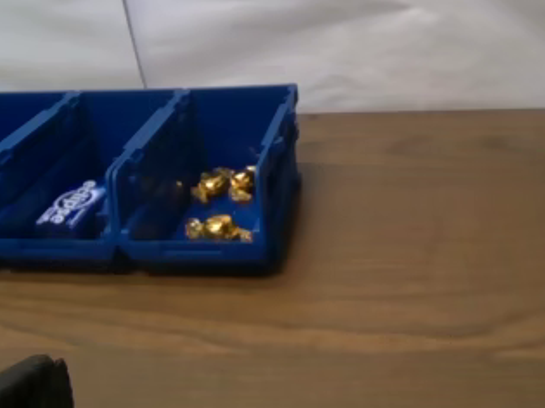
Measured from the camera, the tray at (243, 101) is 46.5 centimetres away.
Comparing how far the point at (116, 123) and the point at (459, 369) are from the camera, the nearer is the point at (459, 369).
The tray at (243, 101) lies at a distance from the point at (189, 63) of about 14.5 centimetres.
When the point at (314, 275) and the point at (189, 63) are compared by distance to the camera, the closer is the point at (314, 275).
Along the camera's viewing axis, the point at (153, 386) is 32.3 centimetres out.
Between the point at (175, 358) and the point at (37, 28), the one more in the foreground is the point at (175, 358).
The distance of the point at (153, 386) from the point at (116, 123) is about 25.3 centimetres.
